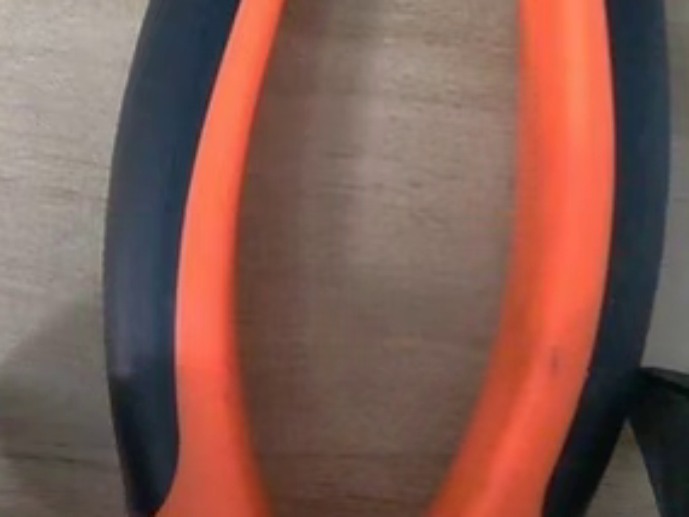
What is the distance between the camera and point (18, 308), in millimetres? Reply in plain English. In this image, the depth of point (18, 308) is roughly 104 millimetres.
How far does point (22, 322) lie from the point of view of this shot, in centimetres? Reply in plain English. The camera is separated from point (22, 322) by 10.4 centimetres.
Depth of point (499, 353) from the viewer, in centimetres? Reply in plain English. Measured from the camera, point (499, 353) is 9.6 centimetres away.
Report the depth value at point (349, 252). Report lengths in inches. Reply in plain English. The distance from the camera to point (349, 252) is 4.1 inches.
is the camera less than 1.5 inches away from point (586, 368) no
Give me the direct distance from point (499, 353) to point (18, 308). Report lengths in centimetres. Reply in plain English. Point (499, 353) and point (18, 308) are 5.3 centimetres apart.
